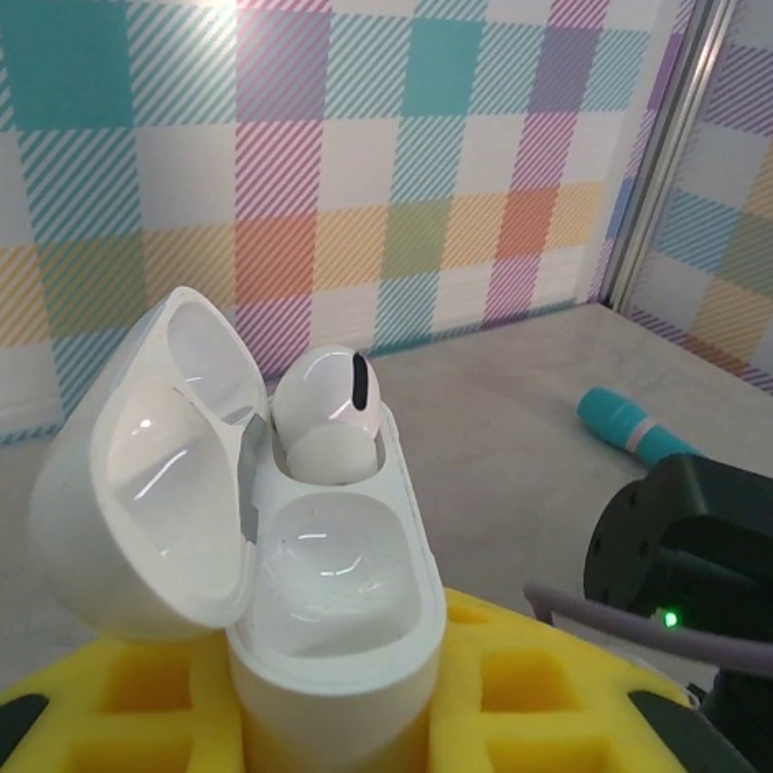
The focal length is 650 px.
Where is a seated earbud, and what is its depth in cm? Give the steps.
Position in the image: (327, 398)
Opposite edges: (272, 415), (378, 415)
Span in pixels = 378 - 272 = 106 px
Actual span ≈ 1.5 cm
Distance = focal length · actual span / span in pixels = 650 · 1.5 / 106 = 9.2 cm
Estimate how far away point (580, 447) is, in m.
0.628
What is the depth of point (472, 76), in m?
0.657
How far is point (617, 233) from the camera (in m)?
0.921
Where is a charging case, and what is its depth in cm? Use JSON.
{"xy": [172, 526], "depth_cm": 6.3}
